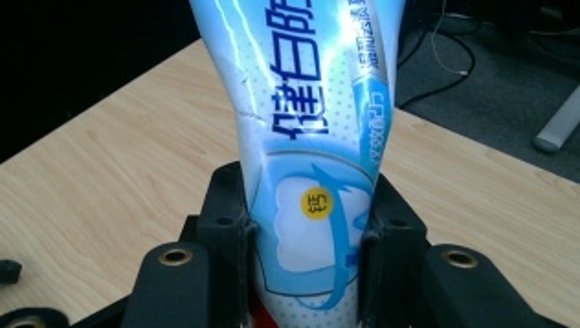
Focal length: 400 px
the camera and the tube @ [305, 145] more than 4 centimetres apart? (yes/no)

Yes.

the camera and pixel [63, 182] more than 90 centimetres apart? (yes/no)

No.

the camera and pixel [428, 99] more than 70 centimetres apart? (yes/no)

Yes.

the camera and pixel [33, 154] more than 20 centimetres apart? (yes/no)

Yes.

the camera and pixel [573, 229] more than 20 centimetres apart? (yes/no)

Yes.

the camera and pixel [446, 8] more than 100 centimetres apart? (yes/no)

Yes.

What depth would a depth sensor at the camera report for pixel [553, 57], in cm? Roughly is fine.

Approximately 158 centimetres.

